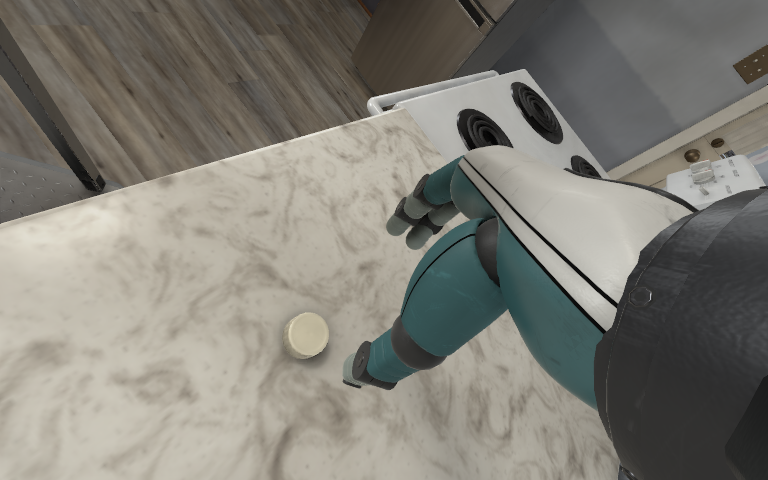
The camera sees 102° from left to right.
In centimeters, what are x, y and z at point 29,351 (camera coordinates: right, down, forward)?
(-22.6, 7.1, 19.7)

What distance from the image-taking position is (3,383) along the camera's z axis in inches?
7.34

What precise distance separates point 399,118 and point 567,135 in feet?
2.442

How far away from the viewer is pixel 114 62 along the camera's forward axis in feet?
4.033

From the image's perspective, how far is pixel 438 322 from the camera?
9.6cm

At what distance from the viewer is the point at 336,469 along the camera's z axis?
0.850ft

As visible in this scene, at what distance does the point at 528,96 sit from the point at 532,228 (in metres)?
1.020

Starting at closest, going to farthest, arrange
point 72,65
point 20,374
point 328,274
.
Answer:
point 20,374 → point 328,274 → point 72,65

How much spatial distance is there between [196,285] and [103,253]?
6.8 cm

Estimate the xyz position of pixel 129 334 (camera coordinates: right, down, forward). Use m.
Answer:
(-0.185, 0.069, 0.226)

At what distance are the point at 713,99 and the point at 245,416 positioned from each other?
236.6cm

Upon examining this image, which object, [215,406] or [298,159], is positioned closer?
[215,406]

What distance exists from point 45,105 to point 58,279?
709mm

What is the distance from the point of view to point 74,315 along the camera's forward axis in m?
0.215

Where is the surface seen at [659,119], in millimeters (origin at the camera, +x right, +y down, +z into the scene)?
(1526, -668, 1718)

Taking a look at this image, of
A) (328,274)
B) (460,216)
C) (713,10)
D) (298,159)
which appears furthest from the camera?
(713,10)

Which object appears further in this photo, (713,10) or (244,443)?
(713,10)

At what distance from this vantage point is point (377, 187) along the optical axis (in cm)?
42.3

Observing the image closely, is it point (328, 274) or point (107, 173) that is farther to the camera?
point (107, 173)

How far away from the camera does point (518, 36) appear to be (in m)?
1.867

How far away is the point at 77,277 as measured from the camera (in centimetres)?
22.4

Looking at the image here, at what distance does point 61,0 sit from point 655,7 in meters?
2.652

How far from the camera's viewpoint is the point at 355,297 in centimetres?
33.5
